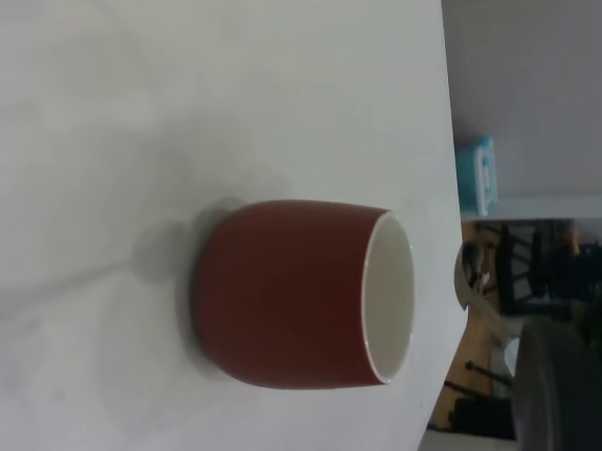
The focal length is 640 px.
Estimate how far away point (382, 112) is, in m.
0.553
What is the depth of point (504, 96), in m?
1.407
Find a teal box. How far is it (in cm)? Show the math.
Location: (476, 175)
Endpoints: (473, 136), (479, 217)
Size in pixels = sqrt((479 - 473)^2 + (217 - 136)^2) = 81 px
Actual size: about 18.8 cm
Depth = focal length * actual size / size in pixels = 640 * 18.8 / 81 = 148.5 cm
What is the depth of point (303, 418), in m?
0.406
